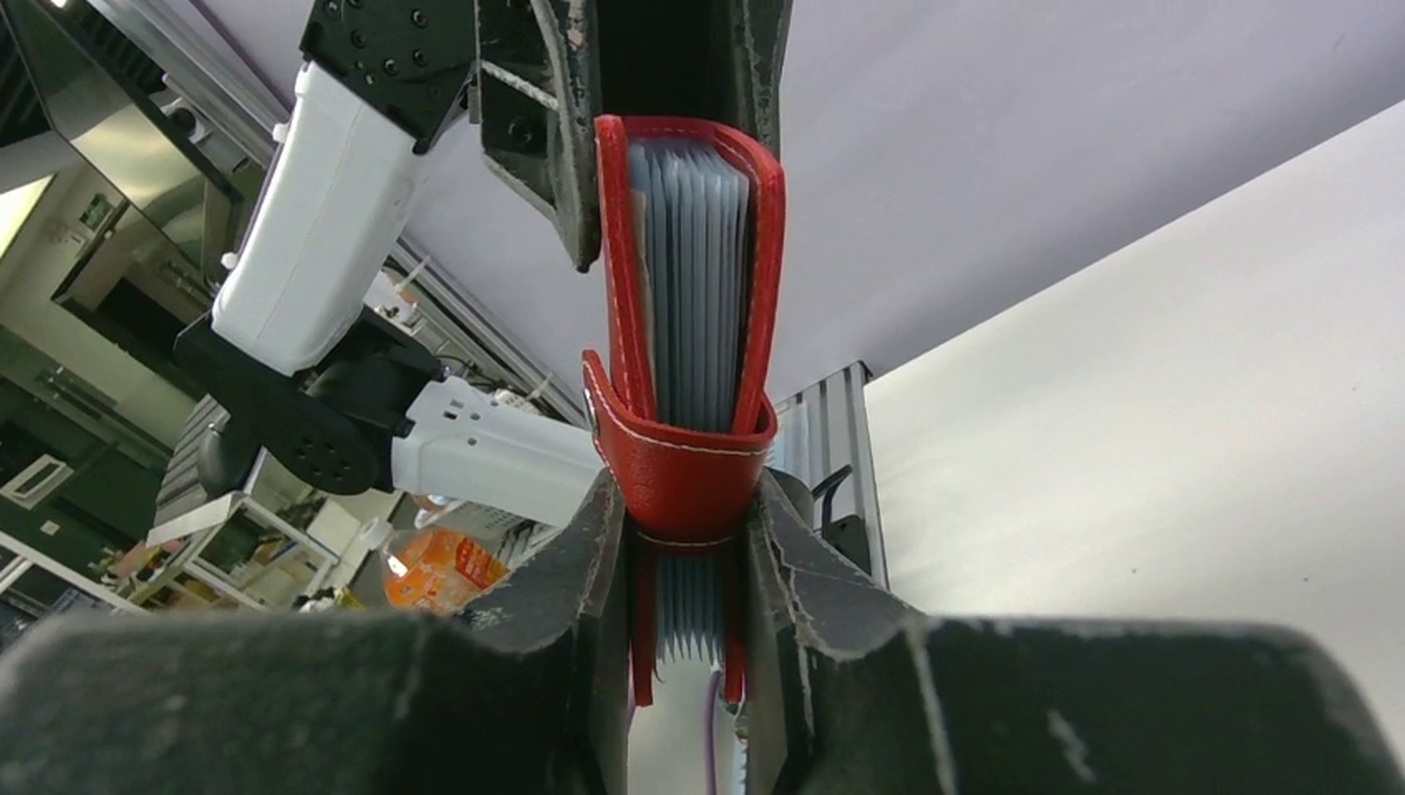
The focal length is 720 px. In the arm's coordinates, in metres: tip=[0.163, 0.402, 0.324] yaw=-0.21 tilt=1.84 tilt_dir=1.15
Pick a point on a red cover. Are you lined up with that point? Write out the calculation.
Red cover: at (685, 471)
Spot straight below the gripper: below the picture
Error right in the picture ≈ 0.014 m
Error up in the picture ≈ -0.029 m, after correcting for the viewing angle (in raw pixels, the point is above the landing spot)
Picture right, in the arm's axes = (cos(yaw), sin(yaw)) = (cos(-0.21), sin(-0.21)) = (0.978, -0.208)
Picture up, in the arm's axes = (-sin(yaw), cos(yaw)) = (0.208, 0.978)
Move = error right × picture right + error up × picture up = 0.014 × (0.978, -0.208) + (-0.029) × (0.208, 0.978) = (0.008, -0.031) m
Goal = tip + move = (0.163, 0.402) + (0.008, -0.031) = (0.171, 0.371) m
Length of the move = √(0.008² + (-0.031)²) = 0.032 m
Lined up (within 0.02 m)? 0.032 ≥ 0.02, so no
